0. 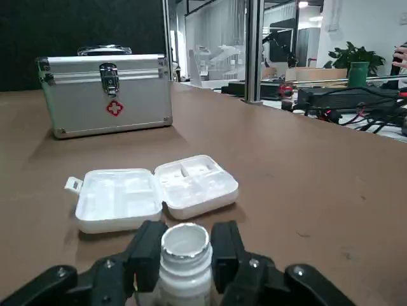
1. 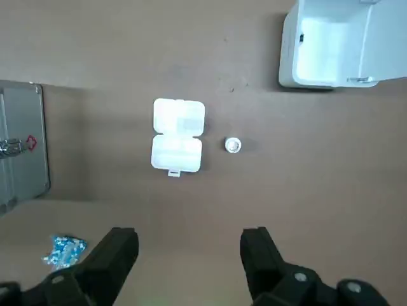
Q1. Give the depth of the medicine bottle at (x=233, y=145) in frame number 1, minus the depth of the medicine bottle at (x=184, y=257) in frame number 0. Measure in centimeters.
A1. 40.7

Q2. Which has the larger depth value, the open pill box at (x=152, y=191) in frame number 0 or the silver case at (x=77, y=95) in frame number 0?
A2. silver case

